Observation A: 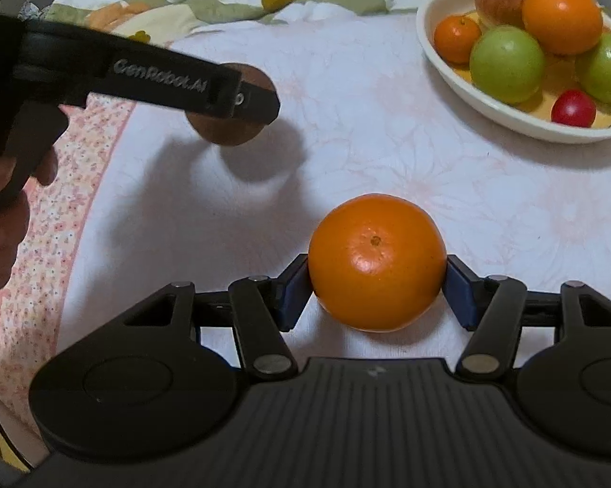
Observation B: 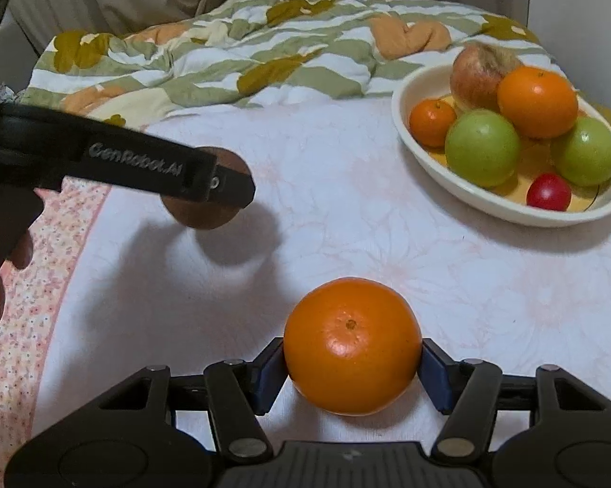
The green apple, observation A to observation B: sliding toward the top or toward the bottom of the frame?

Toward the bottom

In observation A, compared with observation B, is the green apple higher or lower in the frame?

Higher

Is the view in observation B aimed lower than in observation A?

No

